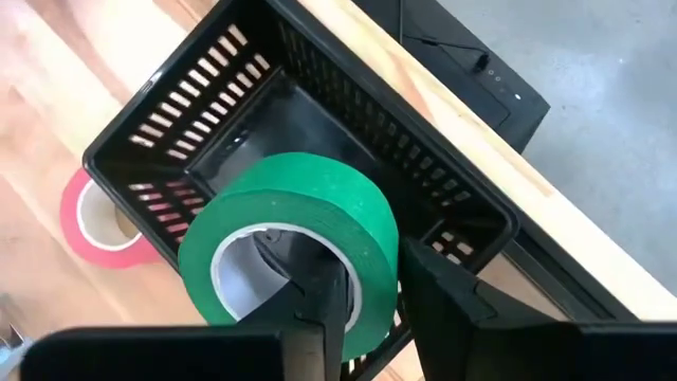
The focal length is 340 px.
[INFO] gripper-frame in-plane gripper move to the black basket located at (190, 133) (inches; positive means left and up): [4, 1]
